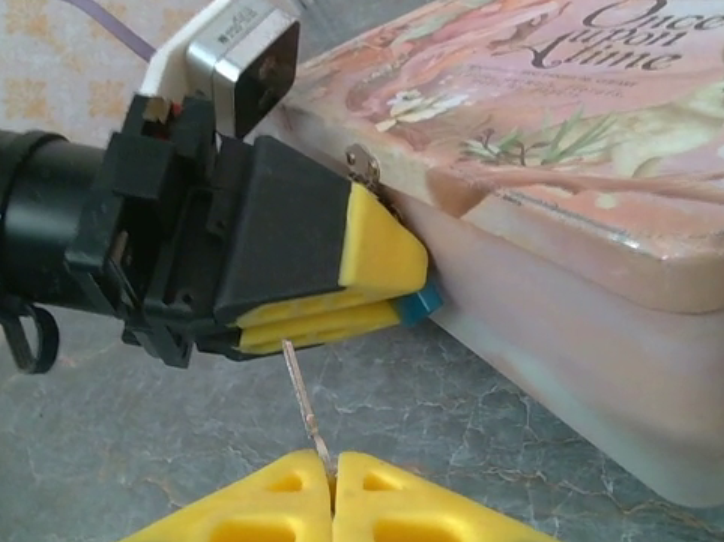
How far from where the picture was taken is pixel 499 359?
0.676ft

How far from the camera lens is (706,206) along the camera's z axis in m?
0.113

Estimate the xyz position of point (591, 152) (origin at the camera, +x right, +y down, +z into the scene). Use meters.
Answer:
(0.055, -0.029, 0.144)

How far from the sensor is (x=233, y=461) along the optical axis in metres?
0.321

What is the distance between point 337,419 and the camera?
0.986 feet

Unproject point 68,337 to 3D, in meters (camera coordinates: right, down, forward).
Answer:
(-0.284, 0.064, 0.554)

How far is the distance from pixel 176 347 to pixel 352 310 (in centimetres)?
6.1

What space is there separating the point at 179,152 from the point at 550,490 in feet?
0.582

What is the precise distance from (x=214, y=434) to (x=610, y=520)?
22.3 cm

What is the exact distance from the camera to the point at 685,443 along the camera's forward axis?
0.452 ft

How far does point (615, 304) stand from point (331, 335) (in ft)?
0.358

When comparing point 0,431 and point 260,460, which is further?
point 0,431

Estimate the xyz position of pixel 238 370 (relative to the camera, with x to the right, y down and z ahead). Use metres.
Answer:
(-0.079, 0.063, 0.373)

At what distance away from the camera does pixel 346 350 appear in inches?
12.97

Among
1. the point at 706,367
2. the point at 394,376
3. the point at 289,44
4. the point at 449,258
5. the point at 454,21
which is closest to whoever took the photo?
the point at 706,367

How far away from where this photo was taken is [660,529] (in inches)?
7.67

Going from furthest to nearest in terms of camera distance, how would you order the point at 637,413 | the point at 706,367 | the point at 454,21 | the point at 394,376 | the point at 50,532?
the point at 50,532, the point at 394,376, the point at 454,21, the point at 637,413, the point at 706,367

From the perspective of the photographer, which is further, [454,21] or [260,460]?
[260,460]

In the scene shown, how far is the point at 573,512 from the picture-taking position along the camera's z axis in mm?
212

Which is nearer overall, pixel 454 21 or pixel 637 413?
pixel 637 413

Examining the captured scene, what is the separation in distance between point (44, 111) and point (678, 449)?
742 millimetres

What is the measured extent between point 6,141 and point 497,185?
5.89 inches

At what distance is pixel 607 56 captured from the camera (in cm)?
18.2
